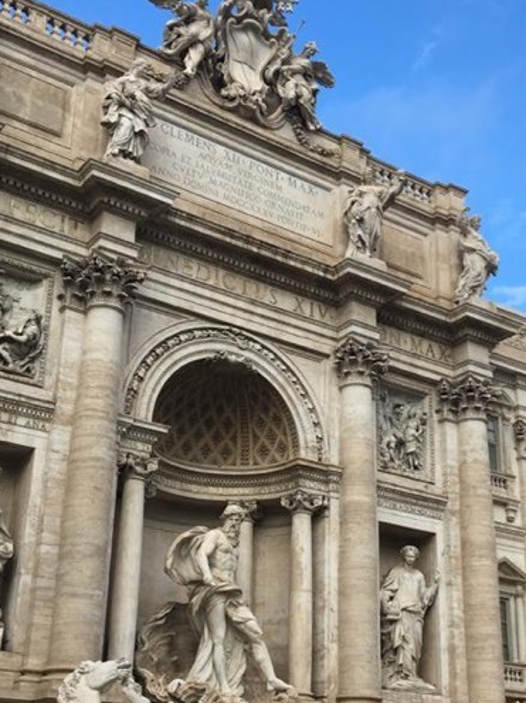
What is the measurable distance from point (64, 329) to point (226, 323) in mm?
3415

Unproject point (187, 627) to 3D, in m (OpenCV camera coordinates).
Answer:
(-1.39, 5.08, 18.76)

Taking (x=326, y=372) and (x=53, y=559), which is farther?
(x=326, y=372)

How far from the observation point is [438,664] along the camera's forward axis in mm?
20819

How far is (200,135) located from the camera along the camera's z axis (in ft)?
70.9

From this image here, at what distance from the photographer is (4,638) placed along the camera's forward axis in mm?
16211

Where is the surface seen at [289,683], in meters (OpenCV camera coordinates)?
(0.50, 6.21, 18.91)

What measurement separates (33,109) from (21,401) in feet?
18.7

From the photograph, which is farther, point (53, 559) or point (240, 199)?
point (240, 199)

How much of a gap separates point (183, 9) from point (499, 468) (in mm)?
12797

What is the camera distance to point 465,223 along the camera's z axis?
82.4 ft

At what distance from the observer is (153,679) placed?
17.3 meters

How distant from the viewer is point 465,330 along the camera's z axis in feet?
77.4

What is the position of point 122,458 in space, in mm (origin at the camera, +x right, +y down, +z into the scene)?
(-2447, 1869, 17974)

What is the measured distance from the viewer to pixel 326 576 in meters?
19.7

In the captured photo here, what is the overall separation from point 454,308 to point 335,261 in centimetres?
325

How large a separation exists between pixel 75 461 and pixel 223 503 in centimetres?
461

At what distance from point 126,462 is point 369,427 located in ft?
17.6

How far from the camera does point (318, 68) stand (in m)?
24.0

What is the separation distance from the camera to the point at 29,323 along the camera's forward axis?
17954mm

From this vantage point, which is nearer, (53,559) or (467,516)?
(53,559)
